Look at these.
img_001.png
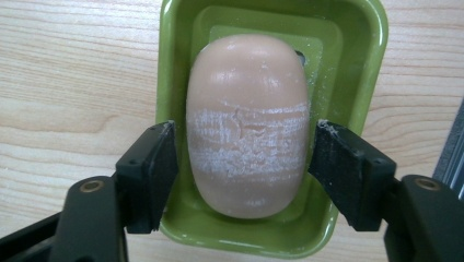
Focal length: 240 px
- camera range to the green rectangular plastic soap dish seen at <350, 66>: 0.104 meters.
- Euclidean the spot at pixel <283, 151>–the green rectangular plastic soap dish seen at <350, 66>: 0.054 meters.
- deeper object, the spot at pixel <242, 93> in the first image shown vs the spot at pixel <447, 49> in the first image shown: The spot at pixel <447, 49> in the first image shown.
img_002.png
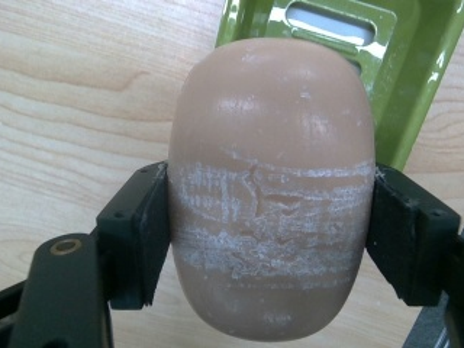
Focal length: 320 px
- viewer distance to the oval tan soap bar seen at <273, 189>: 0.073 meters.
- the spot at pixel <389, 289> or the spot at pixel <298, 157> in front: The spot at pixel <298, 157>.
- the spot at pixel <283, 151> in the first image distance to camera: 0.082 meters.
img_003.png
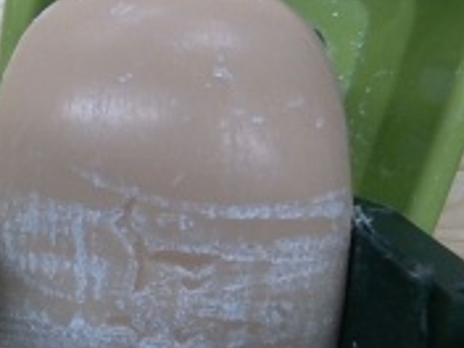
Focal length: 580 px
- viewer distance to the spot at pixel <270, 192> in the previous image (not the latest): 0.073 meters.
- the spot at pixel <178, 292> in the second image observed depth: 0.201 meters.
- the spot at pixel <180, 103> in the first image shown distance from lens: 0.111 meters.
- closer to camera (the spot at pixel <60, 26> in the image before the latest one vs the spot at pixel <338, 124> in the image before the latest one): The spot at pixel <338, 124> in the image before the latest one.
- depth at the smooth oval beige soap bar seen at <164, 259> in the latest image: 0.073 meters.
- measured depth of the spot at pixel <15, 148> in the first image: 0.154 meters.
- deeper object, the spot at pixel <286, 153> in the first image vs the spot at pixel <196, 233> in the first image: The spot at pixel <196, 233> in the first image.
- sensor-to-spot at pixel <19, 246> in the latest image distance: 0.075 meters.
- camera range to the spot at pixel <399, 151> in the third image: 0.127 meters.
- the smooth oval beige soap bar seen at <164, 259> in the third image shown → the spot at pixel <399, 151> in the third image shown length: 0.070 meters.
